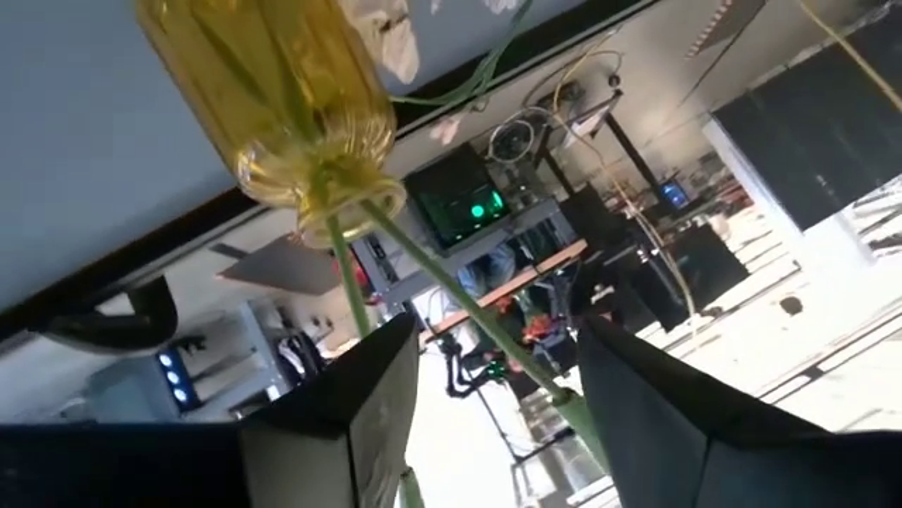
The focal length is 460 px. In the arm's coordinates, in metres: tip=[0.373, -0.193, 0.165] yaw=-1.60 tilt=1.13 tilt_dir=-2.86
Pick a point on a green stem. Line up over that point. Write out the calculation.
Green stem: pixel (386, 223)
Going straight down, the gripper lands at: (314, 44)
Gap right in the picture ≈ -0.009 m (measured parallel to the ground, though from here the point appears right of the landing spot)
Gap up in the picture ≈ -0.029 m
Picture right, in the arm's axes = (cos(yaw), sin(yaw)) = (cos(-1.60), sin(-1.60)) = (-0.029, -1.000)
Picture up, in the arm's axes = (-sin(yaw), cos(yaw)) = (1.000, -0.029)
Move = gap right · picture right + gap up · picture up = -0.009 · (-0.029, -1.000) + (-0.029) · (1.000, -0.029) = (-0.029, 0.010) m
Goal = tip + move = (0.373, -0.193) + (-0.029, 0.010) = (0.344, -0.183) m
Distance to move = √((-0.029)² + 0.010²) = 0.031 m
Lined up to begin with (within 0.02 m)? 0.031 ≥ 0.02, so no
